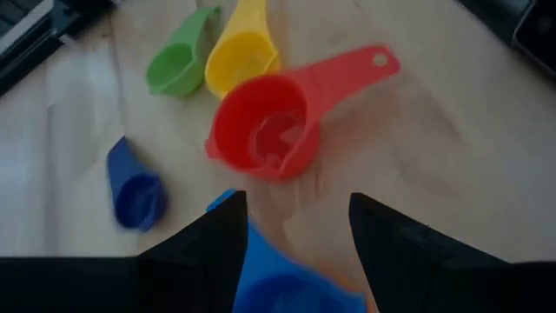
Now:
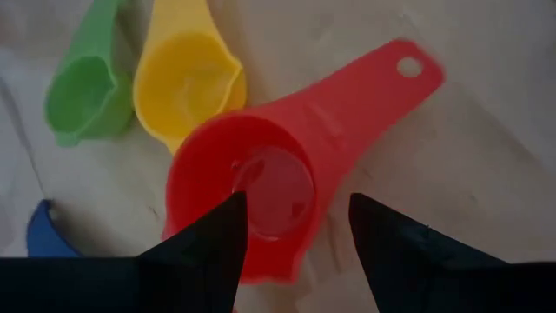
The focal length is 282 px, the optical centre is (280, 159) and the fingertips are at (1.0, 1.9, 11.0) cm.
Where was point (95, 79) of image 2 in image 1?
[181, 58]
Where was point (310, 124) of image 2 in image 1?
[309, 85]
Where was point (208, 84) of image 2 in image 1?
[255, 68]
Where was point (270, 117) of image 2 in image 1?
[288, 77]
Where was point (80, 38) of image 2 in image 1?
[179, 32]
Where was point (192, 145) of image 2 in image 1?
[235, 95]
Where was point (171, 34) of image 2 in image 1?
[238, 32]
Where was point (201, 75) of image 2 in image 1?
[252, 62]
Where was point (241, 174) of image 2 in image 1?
[263, 124]
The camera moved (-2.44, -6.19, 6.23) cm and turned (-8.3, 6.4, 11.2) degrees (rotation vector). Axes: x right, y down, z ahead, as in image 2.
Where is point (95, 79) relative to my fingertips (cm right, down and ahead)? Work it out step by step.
Match in image 1: (181, 58)
Lens distortion: small
Corrected for the turn = (181, 58) rotated by (8.3, -6.4, -11.2) degrees = (112, 30)
Shift in y = 30 − 79 = -49 px
Pixels from centre = 30 − 159 = -129 px
Depth = (focal length × move down − pixels from centre × move ahead) / shift = (282 × (-6.19) − (-129) × 6.23) / (-49) = (-1745.58 − (-803.67)) / (-49) = -941.91 / (-49) = 19.2 cm
Right of the camera = (x − centre x) × depth / focal length = (95 − 280) × 19.2 / 282 = -12.6 cm
Down from the camera = (y − centre y) × depth / focal length = (79 − 159) × 19.2 / 282 = -5.4 cm
From the fingertips = (right, down, depth) − fingertips = (-12.6, -5.4, 19.2) − (1.0, 1.9, 11.0) = (-13.6, -7.3, 8.2) cm
Would the fingertips close on that exact spot? no
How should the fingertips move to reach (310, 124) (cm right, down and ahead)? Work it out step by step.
Match in image 1: (309, 85)
Lens distortion: small
Corrected for the turn = (309, 85) rotated by (8.3, -6.4, -11.2) degrees = (258, 38)
Shift in y = 38 − 124 = -86 px
Pixels from centre = 38 − 159 = -121 px
Depth = (focal length × move down − pixels from centre × move ahead) / shift = (282 × (-6.19) − (-121) × 6.23) / (-86) = (-1745.58 − (-753.83)) / (-86) = -991.75 / (-86) = 11.5 cm
Right of the camera = (x − centre x) × depth / focal length = (310 − 280) × 11.5 / 282 = 1.2 cm
Down from the camera = (y − centre y) × depth / focal length = (124 − 159) × 11.5 / 282 = -1.4 cm
From the fingertips = (right, down, depth) − fingertips = (1.2, -1.4, 11.5) − (1.0, 1.9, 11.0) = (0.2, -3.3, 0.5) cm
Would the fingertips close on that exact spot? no
